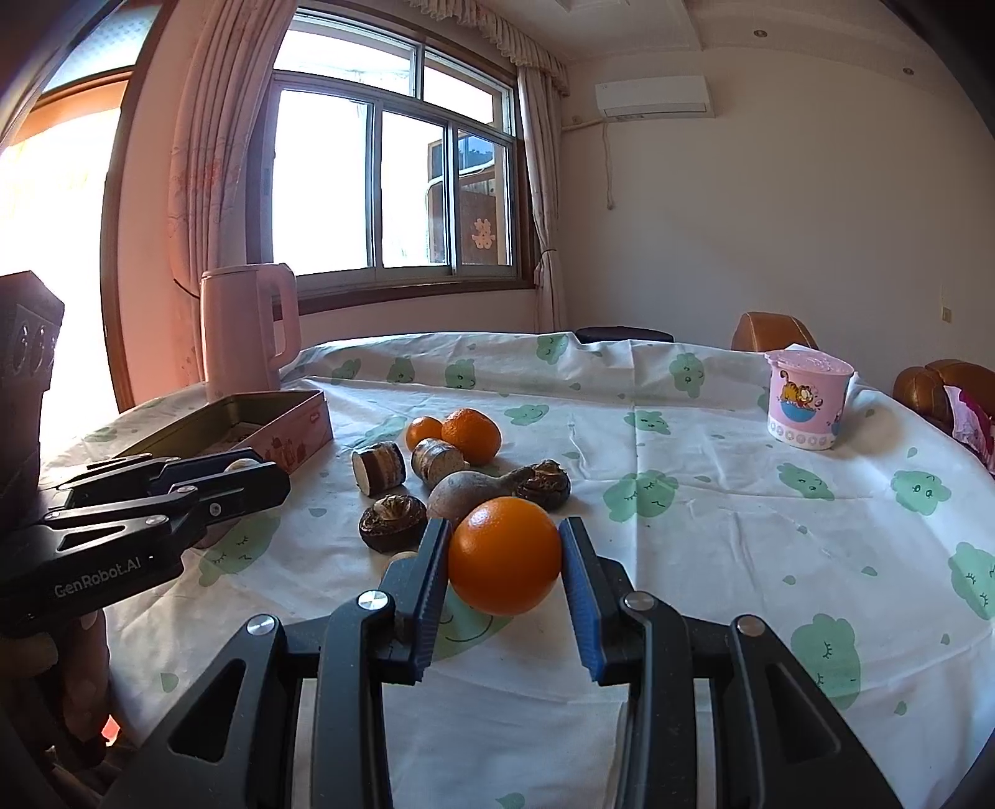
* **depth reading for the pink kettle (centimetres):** 48.1
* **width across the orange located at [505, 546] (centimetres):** 3.3
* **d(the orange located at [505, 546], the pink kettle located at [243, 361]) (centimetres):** 56.5
